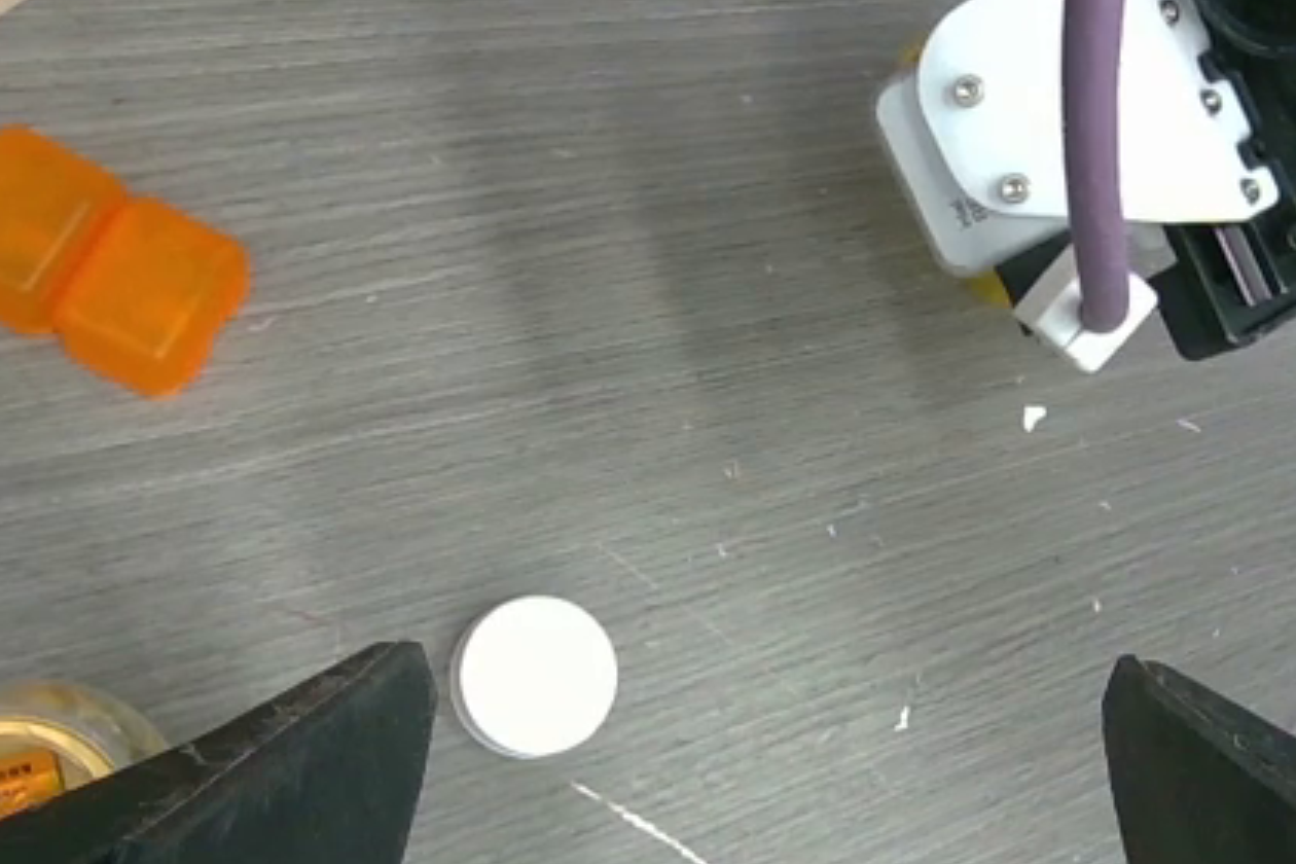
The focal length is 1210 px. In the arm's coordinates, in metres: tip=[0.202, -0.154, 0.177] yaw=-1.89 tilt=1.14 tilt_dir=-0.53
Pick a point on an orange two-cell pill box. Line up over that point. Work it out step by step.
Orange two-cell pill box: at (35, 239)
Going straight down, the gripper lands at: (500, 731)
Offset right in the image: about -0.108 m
Offset up in the image: about 0.099 m
Image right, in the arm's axes = (cos(yaw), sin(yaw)) = (cos(-1.89), sin(-1.89)) = (-0.314, -0.949)
Image up, in the arm's axes = (-sin(yaw), cos(yaw)) = (0.949, -0.314)
Move = offset right * image right + offset up * image up = -0.108 * (-0.314, -0.949) + 0.099 * (0.949, -0.314) = (0.128, 0.071) m
New position = tip + move = (0.202, -0.154) + (0.128, 0.071) = (0.330, -0.083) m
Length of the move = sqrt(0.128^2 + 0.071^2) = 0.146 m
Lined up before moving (within 0.02 m)? 0.146 >= 0.02, so no
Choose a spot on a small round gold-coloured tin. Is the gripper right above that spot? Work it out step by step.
Small round gold-coloured tin: at (1, 754)
Going straight down, the gripper lands at: (500, 731)
Offset right in the image: about -0.094 m
Offset up in the image: about -0.010 m
Image right, in the arm's axes = (cos(yaw), sin(yaw)) = (cos(-1.89), sin(-1.89)) = (-0.314, -0.949)
Image up, in the arm's axes = (-sin(yaw), cos(yaw)) = (0.949, -0.314)
Move = offset right * image right + offset up * image up = -0.094 * (-0.314, -0.949) + (-0.010) * (0.949, -0.314) = (0.020, 0.092) m
New position = tip + move = (0.202, -0.154) + (0.020, 0.092) = (0.222, -0.062) m
Length of the move = sqrt(0.020^2 + 0.092^2) = 0.094 m
Lined up (within 0.02 m)? 0.094 >= 0.02, so no
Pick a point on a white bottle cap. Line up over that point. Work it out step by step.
White bottle cap: at (538, 661)
Going straight down, the gripper lands at: (500, 731)
Offset right in the image: about 0.008 m
Offset up in the image: about 0.017 m
Image right, in the arm's axes = (cos(yaw), sin(yaw)) = (cos(-1.89), sin(-1.89)) = (-0.314, -0.949)
Image up, in the arm's axes = (-sin(yaw), cos(yaw)) = (0.949, -0.314)
Move = offset right * image right + offset up * image up = 0.008 * (-0.314, -0.949) + 0.017 * (0.949, -0.314) = (0.014, -0.013) m
New position = tip + move = (0.202, -0.154) + (0.014, -0.013) = (0.216, -0.167) m
Length of the move = sqrt(0.014^2 + (-0.013)^2) = 0.019 m
Lined up before moving (within 0.02 m)? 0.019 < 0.02, so yes
